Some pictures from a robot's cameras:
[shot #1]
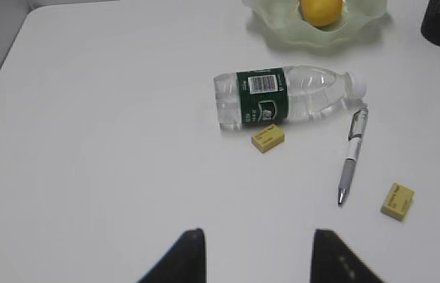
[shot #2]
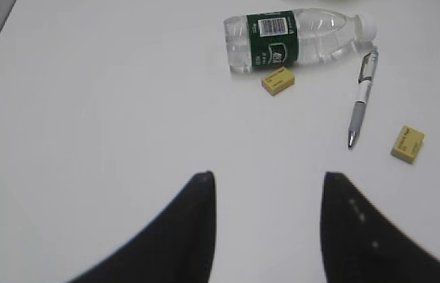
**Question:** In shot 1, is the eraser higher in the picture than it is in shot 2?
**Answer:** no

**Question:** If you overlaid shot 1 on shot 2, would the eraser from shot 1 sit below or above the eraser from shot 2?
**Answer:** below

